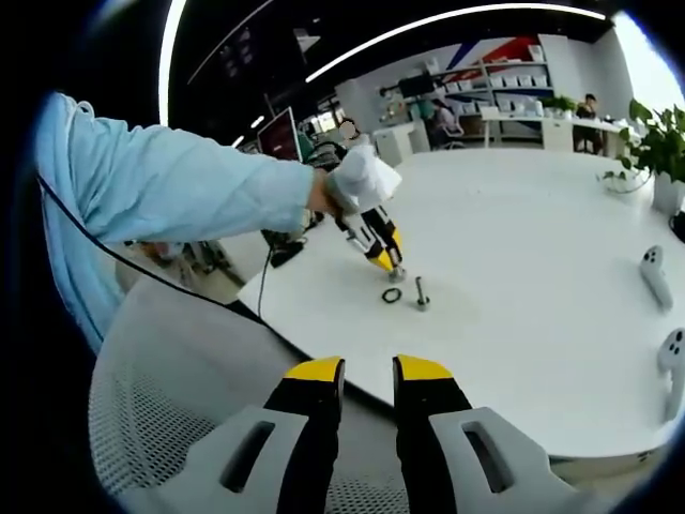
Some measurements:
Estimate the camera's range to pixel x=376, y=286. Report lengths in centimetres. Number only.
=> 41.3
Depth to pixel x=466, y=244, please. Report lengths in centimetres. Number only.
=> 41.7
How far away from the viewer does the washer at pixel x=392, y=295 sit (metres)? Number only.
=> 0.382
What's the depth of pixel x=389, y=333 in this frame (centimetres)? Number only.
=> 31.8
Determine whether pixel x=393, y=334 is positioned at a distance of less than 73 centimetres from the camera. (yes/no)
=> Yes.
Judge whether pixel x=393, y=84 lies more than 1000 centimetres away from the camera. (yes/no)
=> No.
